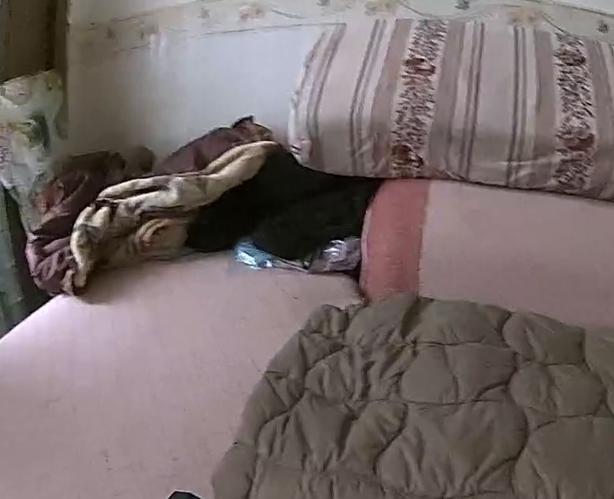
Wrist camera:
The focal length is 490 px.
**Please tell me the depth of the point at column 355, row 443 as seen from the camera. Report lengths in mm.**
About 334 mm

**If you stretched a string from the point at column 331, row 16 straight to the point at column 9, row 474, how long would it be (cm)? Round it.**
About 99 cm

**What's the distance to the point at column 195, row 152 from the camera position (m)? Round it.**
About 1.03 m

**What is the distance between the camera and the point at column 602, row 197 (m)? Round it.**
About 0.73 m

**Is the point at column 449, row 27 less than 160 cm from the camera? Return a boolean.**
True

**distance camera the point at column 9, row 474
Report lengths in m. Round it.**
About 0.41 m

